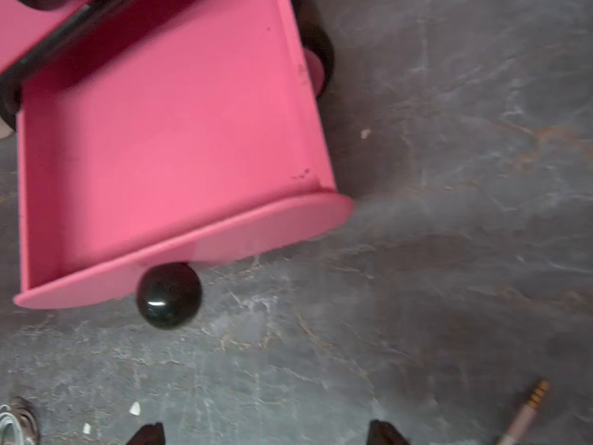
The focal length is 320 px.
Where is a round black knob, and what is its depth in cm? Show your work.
Position in the image: (169, 293)
Edge pixels: (137, 297), (202, 294)
Apparent size = sqrt((202 - 137)**2 + (297 - 294)**2) = 65 px
Actual size ~ 2.8 cm
Depth = focal length * actual size / apparent size = 320 * 2.8 / 65 = 13.8 cm
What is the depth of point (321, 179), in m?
0.120
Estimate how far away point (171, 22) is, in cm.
19.4
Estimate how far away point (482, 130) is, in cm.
18.6
